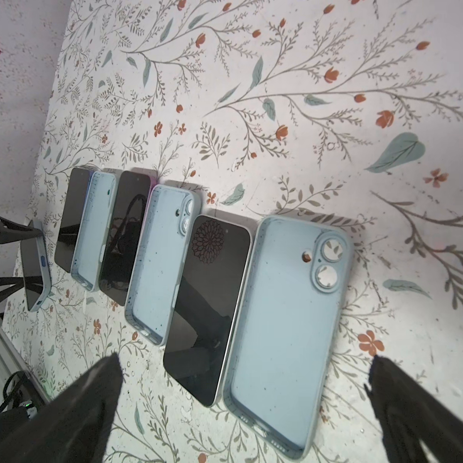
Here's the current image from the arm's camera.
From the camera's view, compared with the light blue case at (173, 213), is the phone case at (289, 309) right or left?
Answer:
Right.
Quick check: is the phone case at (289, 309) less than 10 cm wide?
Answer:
Yes.
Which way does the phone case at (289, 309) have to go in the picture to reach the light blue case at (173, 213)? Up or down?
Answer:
Up.
